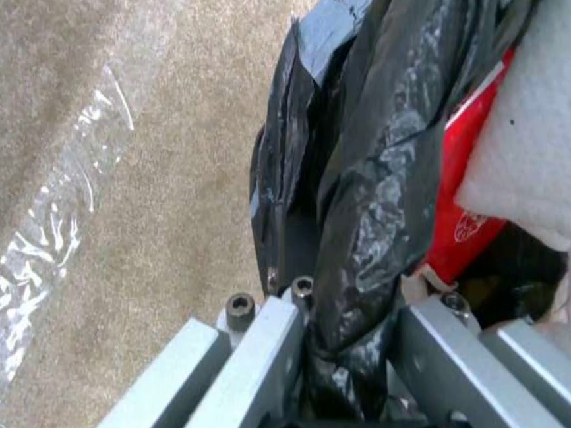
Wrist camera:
Question: What's the 3D distance point (130, 93) to point (167, 313)?
A: 21.8 inches
B: 12.6 inches
C: 37.6 inches
D: 7.3 inches
Answer: D

Question: How far is point (12, 265) located from point (42, 312)?
A: 1.7 inches
B: 3.7 inches
Answer: A

Question: What's the depth to point (59, 45)?
A: 8.0 inches
B: 13.2 inches
C: 35.9 inches
D: 21.8 inches
Answer: B

Question: Could you estimate how far point (93, 128) is from the camera?
A: 4.3 inches
B: 13.4 inches
C: 23.5 inches
D: 7.6 inches
Answer: B

